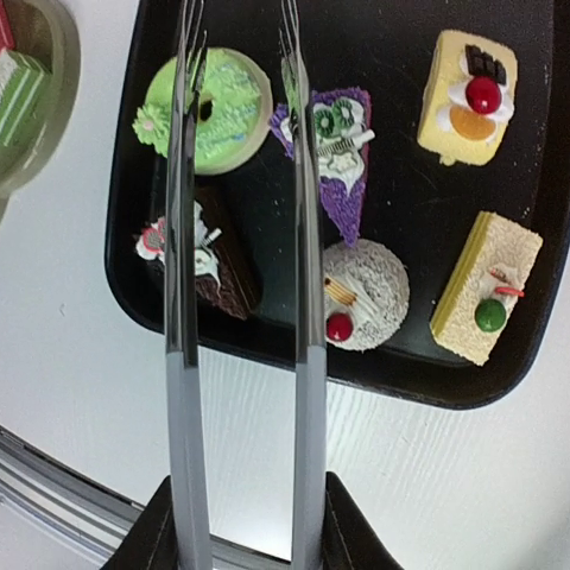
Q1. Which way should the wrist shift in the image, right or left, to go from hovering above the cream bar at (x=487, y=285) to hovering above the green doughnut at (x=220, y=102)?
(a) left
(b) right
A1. (a)

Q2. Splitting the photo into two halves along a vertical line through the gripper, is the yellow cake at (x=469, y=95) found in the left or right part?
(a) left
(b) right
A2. (b)

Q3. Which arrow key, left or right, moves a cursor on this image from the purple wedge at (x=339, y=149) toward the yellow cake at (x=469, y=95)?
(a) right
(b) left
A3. (a)

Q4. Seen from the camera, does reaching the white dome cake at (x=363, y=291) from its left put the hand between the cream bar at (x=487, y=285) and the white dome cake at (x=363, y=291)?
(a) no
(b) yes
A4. (a)

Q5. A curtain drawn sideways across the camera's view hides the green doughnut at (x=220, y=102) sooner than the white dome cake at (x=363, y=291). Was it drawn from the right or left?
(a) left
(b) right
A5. (a)

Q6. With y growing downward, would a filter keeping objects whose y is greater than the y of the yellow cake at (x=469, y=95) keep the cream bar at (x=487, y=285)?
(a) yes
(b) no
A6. (a)

